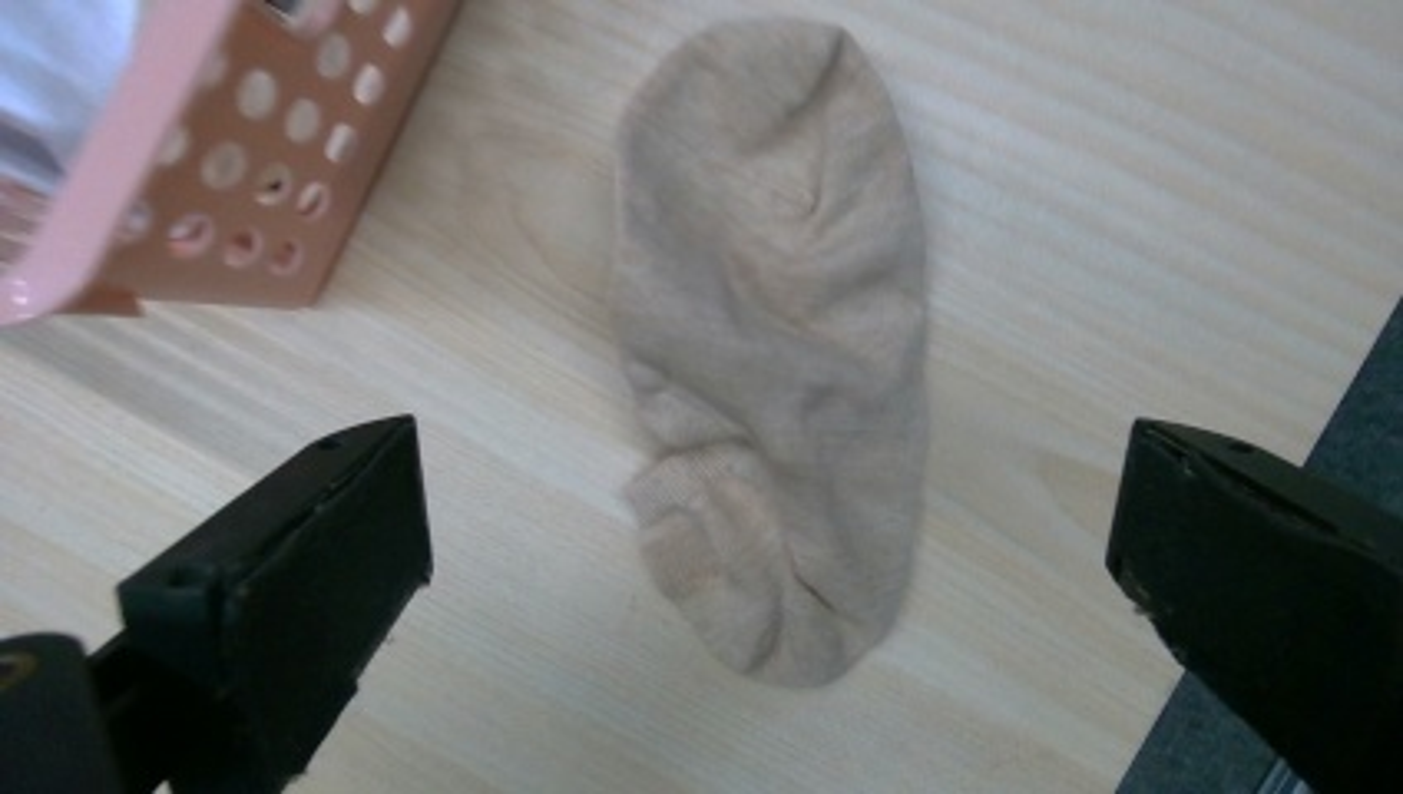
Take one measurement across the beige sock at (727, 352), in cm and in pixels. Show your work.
Physical span ≈ 7.6 cm
Edges: (623, 352), (921, 352)
Span in the image = 921 - 623 = 298 px
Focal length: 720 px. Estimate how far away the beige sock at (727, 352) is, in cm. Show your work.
Distance = focal length * physical span / span in the image = 720 * 7.6 / 298 = 18.4 cm
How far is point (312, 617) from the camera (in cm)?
6.8
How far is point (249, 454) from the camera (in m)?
0.194
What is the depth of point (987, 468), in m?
0.183
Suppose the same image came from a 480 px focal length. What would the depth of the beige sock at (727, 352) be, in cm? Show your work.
Distance = focal length * physical span / span in the image = 480 * 7.6 / 298 = 12.2 cm
